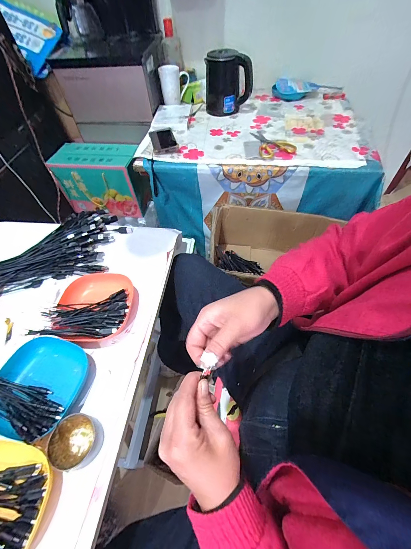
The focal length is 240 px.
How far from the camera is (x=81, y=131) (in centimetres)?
95.8

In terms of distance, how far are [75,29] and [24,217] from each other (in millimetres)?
669

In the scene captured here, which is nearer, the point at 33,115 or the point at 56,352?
the point at 56,352

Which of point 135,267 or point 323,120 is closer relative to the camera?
point 135,267

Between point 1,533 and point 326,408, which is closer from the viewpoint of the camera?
point 326,408

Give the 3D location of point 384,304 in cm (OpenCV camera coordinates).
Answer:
(16.4, 2.7, 22.2)

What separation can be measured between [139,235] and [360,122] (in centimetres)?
82.8

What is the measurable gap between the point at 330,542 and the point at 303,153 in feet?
2.68

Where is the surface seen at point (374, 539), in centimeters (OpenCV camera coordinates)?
(10.3, 16.1, 14.7)

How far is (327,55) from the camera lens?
89.9 centimetres

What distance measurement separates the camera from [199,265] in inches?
22.31

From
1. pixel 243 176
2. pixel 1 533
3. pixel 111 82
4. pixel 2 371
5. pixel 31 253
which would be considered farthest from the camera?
pixel 111 82

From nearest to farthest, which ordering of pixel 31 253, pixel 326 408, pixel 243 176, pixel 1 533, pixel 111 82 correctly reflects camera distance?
pixel 326 408
pixel 1 533
pixel 31 253
pixel 243 176
pixel 111 82

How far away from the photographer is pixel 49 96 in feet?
2.94

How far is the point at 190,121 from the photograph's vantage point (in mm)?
880

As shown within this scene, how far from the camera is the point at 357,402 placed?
0.21 metres

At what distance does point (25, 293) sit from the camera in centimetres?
50.6

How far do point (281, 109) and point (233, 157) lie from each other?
39.2 cm

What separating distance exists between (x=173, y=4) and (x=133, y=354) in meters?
1.10

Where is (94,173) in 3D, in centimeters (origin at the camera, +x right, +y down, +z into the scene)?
(-40.8, -37.2, 89.3)

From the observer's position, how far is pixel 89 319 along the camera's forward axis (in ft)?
1.41

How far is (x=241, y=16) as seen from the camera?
680 millimetres

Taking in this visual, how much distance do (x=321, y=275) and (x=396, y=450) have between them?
202 mm
